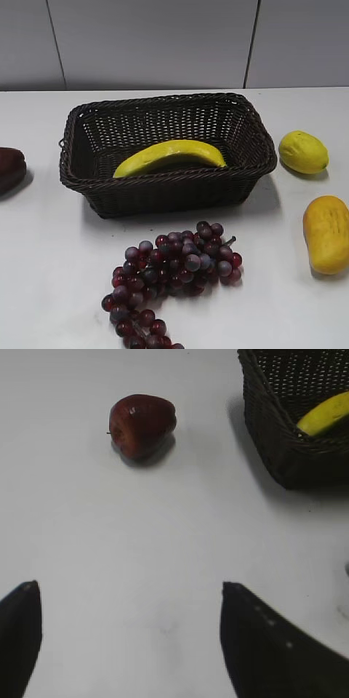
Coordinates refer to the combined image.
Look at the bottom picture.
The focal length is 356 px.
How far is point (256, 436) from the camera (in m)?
0.450
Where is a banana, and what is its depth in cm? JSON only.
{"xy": [328, 413], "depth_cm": 42.8}
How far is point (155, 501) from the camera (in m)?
0.421
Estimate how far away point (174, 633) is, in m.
0.337
